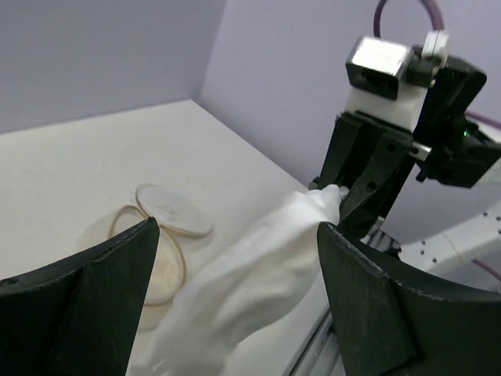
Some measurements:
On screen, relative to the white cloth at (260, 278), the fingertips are higher.
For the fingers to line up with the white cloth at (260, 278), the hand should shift 13 millimeters to the right.
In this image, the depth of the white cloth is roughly 190 millimeters.
